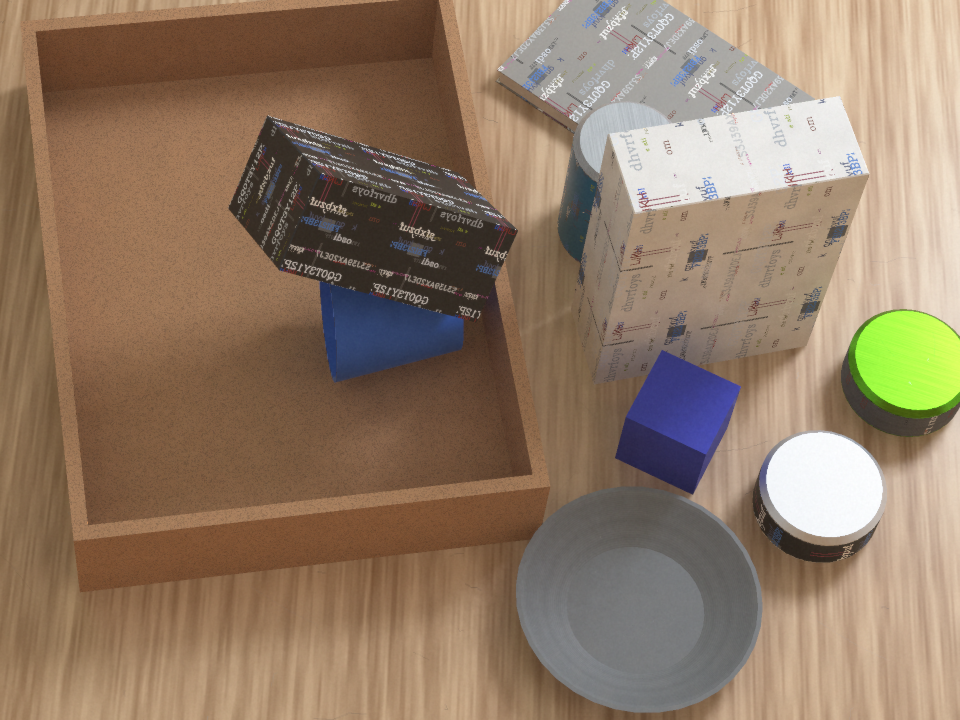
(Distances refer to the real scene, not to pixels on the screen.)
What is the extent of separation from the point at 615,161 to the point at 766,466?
0.243 m

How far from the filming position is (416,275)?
168.9 centimetres

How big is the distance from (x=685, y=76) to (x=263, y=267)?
0.343 metres

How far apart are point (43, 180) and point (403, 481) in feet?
1.023

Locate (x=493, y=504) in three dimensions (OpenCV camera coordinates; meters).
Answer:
(0.009, 0.092, 1.697)

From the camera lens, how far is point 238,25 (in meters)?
1.865

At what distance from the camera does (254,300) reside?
182.3 centimetres

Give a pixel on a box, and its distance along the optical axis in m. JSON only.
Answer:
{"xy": [371, 220], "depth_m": 1.657}

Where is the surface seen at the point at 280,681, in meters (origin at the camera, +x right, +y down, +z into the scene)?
(-0.126, 0.203, 1.689)

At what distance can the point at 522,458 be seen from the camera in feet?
5.658

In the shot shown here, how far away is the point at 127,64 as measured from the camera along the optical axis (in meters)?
1.883

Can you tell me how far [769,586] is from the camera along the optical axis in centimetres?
174.9

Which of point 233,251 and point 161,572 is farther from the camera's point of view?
point 233,251

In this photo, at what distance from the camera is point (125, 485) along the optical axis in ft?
5.726

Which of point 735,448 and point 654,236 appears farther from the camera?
point 735,448

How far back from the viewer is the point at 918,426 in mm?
1796

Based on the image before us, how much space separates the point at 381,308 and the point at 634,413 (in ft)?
0.586
